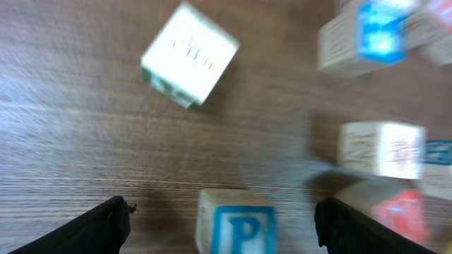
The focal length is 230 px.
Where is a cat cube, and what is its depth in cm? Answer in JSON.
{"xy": [191, 52], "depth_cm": 9.3}
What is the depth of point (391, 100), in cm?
16.8
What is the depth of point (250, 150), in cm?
13.2
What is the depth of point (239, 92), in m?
0.131
